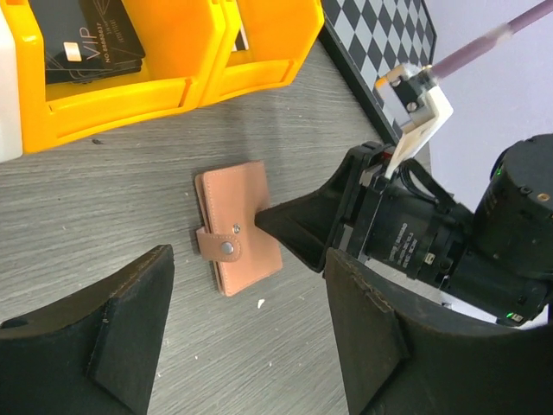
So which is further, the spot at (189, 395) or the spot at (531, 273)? The spot at (189, 395).
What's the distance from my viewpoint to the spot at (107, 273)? 24.2 centimetres.
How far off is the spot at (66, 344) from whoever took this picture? 6.2 centimetres.
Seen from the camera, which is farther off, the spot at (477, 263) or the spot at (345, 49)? The spot at (345, 49).
